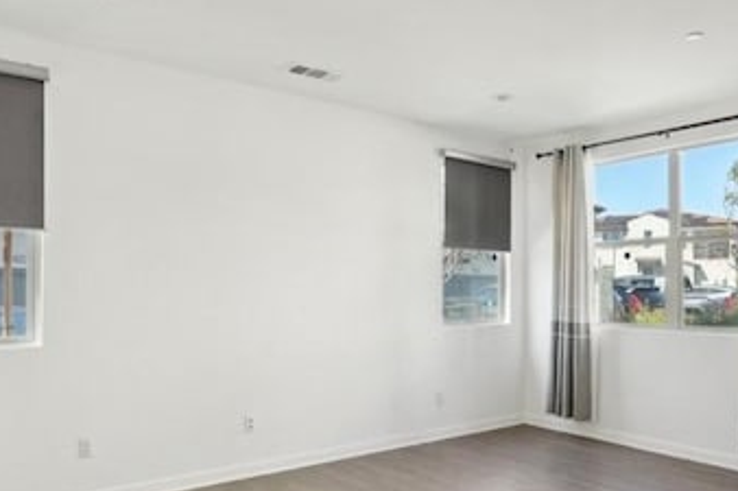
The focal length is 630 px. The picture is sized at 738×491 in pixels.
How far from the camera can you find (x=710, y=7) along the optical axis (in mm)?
3204

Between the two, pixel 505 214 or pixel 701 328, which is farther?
pixel 505 214

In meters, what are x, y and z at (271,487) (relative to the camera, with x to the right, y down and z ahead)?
(-0.64, 1.64, 4.13)

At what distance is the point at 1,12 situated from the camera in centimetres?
353

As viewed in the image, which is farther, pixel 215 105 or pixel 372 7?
pixel 215 105

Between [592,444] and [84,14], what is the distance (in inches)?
189

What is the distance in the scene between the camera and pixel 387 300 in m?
5.27

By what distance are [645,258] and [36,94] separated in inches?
180

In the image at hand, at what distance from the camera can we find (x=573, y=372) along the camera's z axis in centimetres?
542

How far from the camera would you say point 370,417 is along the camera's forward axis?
5.06m

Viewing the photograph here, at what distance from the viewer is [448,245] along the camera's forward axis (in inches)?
225

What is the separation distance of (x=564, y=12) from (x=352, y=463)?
3391 millimetres

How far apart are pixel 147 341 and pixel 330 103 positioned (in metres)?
2.27

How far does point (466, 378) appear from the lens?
5.72 meters

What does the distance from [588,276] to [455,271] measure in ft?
3.95

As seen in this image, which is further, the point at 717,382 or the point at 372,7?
the point at 717,382

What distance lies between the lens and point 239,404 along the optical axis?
173 inches

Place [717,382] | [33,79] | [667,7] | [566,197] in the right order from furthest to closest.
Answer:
1. [566,197]
2. [717,382]
3. [33,79]
4. [667,7]

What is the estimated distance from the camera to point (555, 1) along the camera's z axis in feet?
10.5

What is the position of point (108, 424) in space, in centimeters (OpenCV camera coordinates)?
(-159, 111, 388)

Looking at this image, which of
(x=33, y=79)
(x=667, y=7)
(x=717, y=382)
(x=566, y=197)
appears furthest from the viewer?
(x=566, y=197)

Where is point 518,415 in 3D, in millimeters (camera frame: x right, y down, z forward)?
(1515, 1720, 6079)

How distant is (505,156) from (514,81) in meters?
1.83
